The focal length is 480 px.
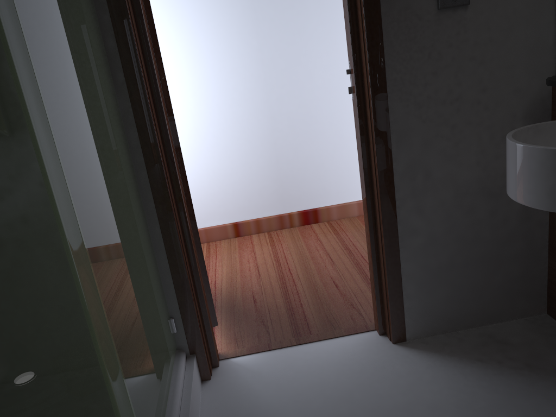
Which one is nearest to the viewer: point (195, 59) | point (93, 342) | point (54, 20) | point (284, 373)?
point (93, 342)

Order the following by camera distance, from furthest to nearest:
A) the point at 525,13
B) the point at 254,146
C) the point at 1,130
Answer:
the point at 254,146, the point at 525,13, the point at 1,130

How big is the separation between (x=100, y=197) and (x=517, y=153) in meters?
1.10

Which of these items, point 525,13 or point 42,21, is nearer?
point 42,21

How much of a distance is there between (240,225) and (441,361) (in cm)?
186

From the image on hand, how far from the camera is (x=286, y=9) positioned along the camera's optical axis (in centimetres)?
304

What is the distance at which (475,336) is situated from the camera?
194 centimetres

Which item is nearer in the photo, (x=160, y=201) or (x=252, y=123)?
(x=160, y=201)

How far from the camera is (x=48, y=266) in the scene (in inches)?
37.4

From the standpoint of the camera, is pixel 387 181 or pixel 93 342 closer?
pixel 93 342

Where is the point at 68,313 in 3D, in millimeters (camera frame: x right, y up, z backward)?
(-428, -214, -983)

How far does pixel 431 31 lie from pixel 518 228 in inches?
32.8

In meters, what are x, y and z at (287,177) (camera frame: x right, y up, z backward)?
(0.07, 0.21, -3.36)

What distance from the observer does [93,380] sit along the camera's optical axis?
103cm

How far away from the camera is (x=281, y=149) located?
3.29 m

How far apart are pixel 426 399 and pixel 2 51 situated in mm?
1575

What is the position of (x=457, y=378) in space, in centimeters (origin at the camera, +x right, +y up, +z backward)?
(64, -61, -172)

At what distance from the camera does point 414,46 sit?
5.38 ft

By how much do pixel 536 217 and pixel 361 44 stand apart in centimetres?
96

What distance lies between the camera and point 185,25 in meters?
3.01

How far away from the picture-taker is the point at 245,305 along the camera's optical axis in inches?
96.5

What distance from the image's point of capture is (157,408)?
1406mm

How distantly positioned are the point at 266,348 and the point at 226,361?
7.0 inches
